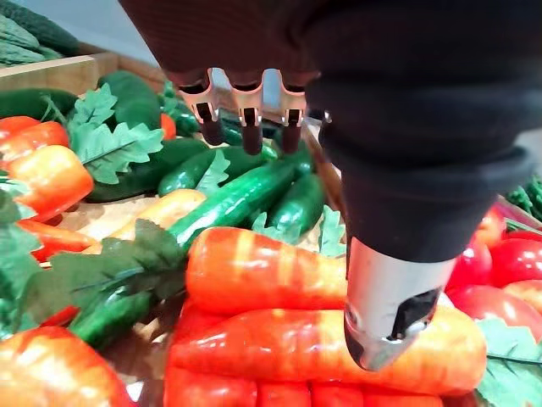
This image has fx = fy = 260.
farther object (pixel (173, 48) | pixel (112, 285)):
Pixel (112, 285).
depth reading for pixel (437, 192):
5.1 cm.
line length pixel (437, 192) to pixel (306, 225):
19.5 cm.
distance from pixel (173, 48) to pixel (112, 285):
11.4 cm.
pixel (76, 314) camera range:
12.8 cm.
